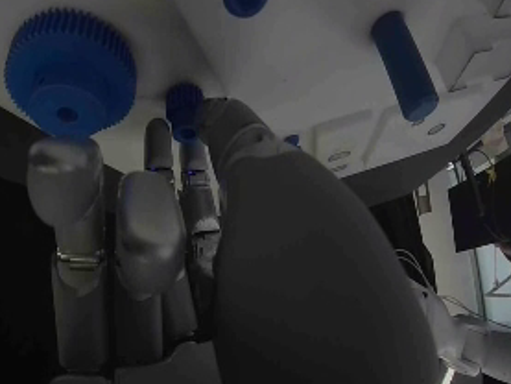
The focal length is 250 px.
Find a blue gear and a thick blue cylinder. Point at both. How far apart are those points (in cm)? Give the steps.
Blue gear: pixel (71, 72), depth ≈ 8.0 cm
Thick blue cylinder: pixel (408, 74), depth ≈ 8.2 cm
Difference in the image plane ≈ 13.5 cm
Depth difference = 8.2 - 8.0 = 0.2 cm
Distance = sqrt(difference in the image plane^2 + depth difference^2) = sqrt(13.5^2 + 0.2^2) = 13.5 cm
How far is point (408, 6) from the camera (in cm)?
8.4
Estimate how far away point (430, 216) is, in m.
2.61
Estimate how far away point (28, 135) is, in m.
0.13
